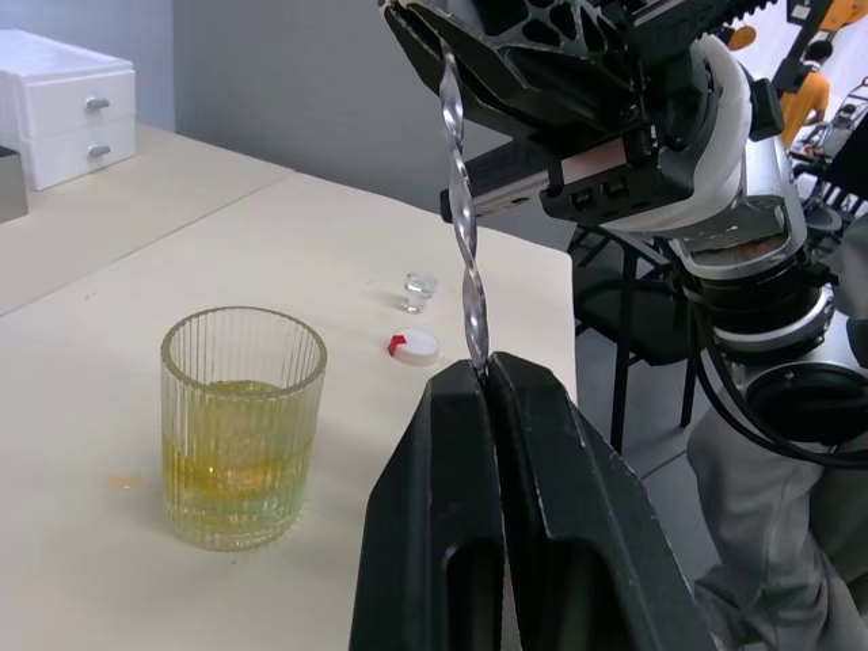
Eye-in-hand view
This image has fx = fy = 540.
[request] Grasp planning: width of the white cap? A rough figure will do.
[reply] 4 cm
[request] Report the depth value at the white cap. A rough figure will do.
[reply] 42 cm
